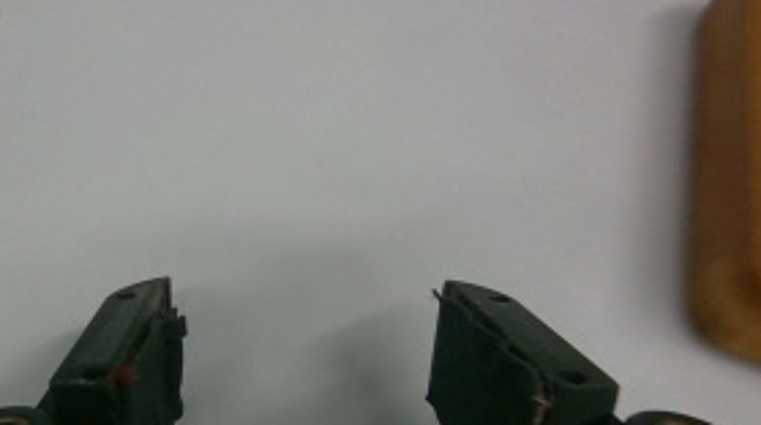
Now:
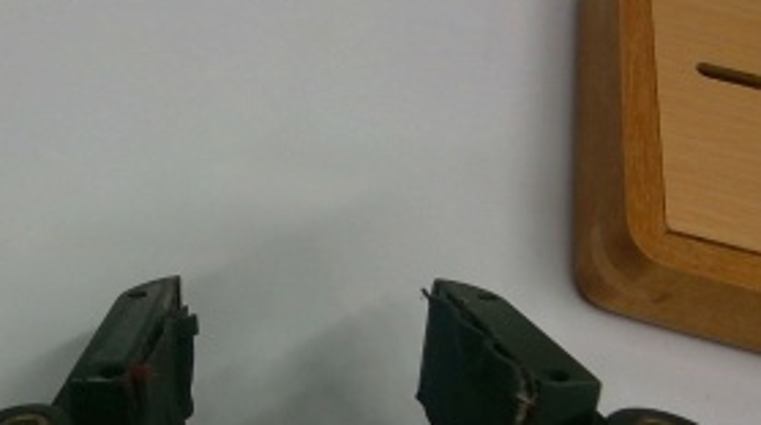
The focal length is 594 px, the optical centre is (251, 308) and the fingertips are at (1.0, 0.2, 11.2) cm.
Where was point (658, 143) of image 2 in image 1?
out of view
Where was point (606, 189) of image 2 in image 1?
[729, 225]
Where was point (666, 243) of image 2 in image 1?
out of view
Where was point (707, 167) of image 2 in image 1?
out of view
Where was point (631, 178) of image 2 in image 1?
[760, 214]
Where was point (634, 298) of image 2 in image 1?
out of view
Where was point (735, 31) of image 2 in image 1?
out of view
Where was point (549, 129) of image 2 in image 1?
[662, 162]
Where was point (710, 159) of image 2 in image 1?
out of view
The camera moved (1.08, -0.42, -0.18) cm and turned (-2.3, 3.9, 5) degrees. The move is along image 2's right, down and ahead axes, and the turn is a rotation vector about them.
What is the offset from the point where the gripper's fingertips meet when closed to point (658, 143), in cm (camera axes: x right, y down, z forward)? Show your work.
Same point in image 1: out of view, so can't triangulate
Estimated depth ≈ 12.7 cm
Right of the camera = (x - centre x) × depth / focal length = (658 - 251) × 12.7 / 594 = 8.7 cm
Down from the camera = (y - centre y) × depth / focal length = (143 - 308) × 12.7 / 594 = -3.5 cm
Offset = (right, down, depth) - fingertips = (8.7, -3.5, 12.7) - (1.0, 0.2, 11.2) = (7.7, -3.7, 1.5) cm
Is that point where the fingertips would close? no
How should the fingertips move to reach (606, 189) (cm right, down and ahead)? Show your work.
Same point in image 1: (729, 225)
Lens distortion: small
With the camera's turn undone = (729, 225) rotated by (2.3, -3.9, -5) degrees = (660, 167)
Parallax in x = 660 - 606 = 54 px
Pixels from centre = 660 - 251 = 409 px
Depth = (focal length × move right - pixels from centre × move ahead) / parallax = (594 × 1.08 - 409 × (-0.18)) / 54 = (641.52 - (-73.62)) / 54 = 715.14 / 54 = 13.2 cm
Right of the camera = (x - centre x) × depth / focal length = (606 - 251) × 13.2 / 594 = 7.9 cm
Down from the camera = (y - centre y) × depth / focal length = (189 - 308) × 13.2 / 594 = -2.6 cm
Offset = (right, down, depth) - fingertips = (7.9, -2.6, 13.2) - (1.0, 0.2, 11.2) = (6.9, -2.8, 2.0) cm
Is that point where the fingertips would close? no
